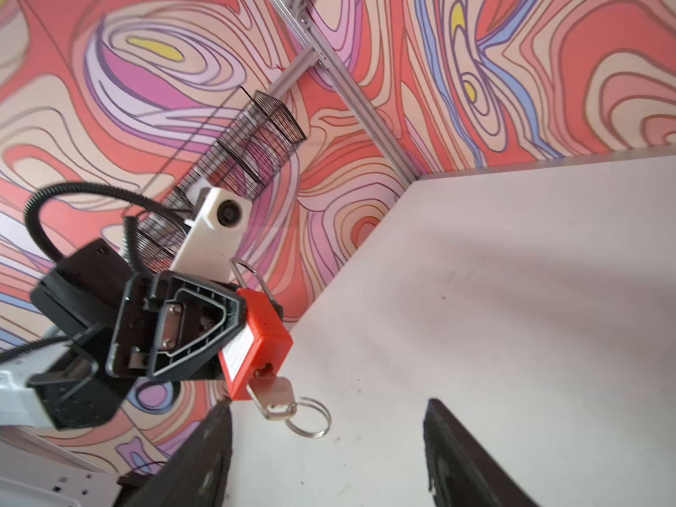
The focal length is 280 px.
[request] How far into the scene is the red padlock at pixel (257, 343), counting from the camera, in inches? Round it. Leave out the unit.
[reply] 6
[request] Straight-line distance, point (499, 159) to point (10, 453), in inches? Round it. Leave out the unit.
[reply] 32
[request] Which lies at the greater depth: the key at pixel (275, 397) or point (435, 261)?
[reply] point (435, 261)
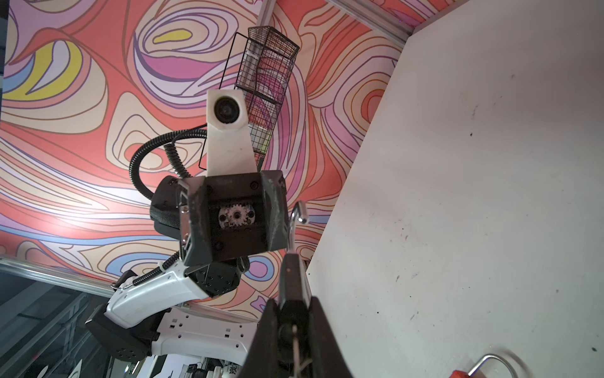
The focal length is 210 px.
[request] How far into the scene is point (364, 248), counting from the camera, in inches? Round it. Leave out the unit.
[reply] 18
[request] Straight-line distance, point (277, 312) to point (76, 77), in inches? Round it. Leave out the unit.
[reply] 32
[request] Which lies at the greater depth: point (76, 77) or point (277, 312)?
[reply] point (76, 77)
